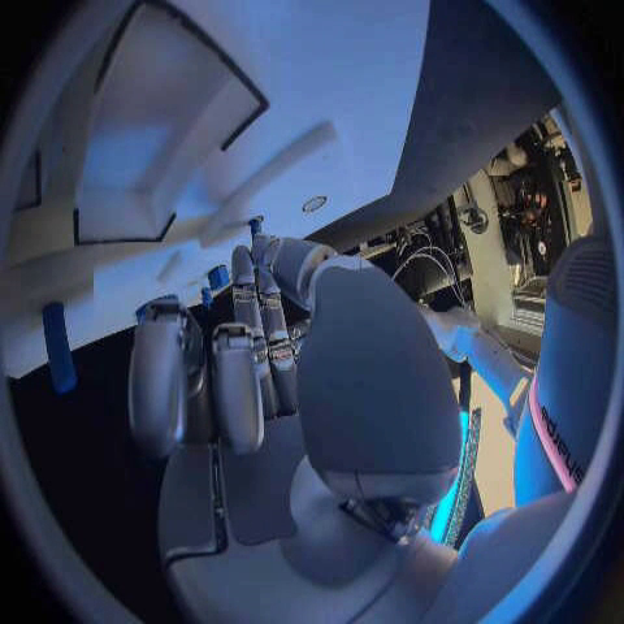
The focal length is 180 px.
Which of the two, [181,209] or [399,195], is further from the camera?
[399,195]

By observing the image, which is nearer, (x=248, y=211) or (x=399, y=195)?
(x=248, y=211)

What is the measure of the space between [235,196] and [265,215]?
34 mm

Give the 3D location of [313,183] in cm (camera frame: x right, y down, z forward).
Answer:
(0.4, -7.3, 11.4)

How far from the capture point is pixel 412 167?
0.482 ft

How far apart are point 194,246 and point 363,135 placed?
0.446 ft

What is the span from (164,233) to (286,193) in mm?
79

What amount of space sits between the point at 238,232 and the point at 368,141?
0.360 ft

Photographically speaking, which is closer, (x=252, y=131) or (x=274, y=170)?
(x=252, y=131)

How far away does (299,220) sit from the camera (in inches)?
6.54

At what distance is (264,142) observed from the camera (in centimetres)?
6.5

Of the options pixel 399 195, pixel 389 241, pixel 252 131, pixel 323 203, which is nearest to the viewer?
pixel 252 131

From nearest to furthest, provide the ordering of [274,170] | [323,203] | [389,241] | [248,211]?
[274,170]
[248,211]
[323,203]
[389,241]

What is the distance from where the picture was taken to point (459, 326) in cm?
36.9

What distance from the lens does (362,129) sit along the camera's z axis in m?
0.079

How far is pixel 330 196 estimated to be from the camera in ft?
0.486

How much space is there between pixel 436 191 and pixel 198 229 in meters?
0.391

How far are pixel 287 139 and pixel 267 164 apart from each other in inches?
0.62

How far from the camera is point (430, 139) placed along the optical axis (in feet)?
0.337

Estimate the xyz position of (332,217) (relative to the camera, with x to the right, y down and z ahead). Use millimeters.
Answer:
(30, -93, 206)

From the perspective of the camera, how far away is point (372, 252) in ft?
4.675

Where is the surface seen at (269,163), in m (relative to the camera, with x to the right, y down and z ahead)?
(-0.020, -0.063, 0.079)

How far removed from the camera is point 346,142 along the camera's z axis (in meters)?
0.087
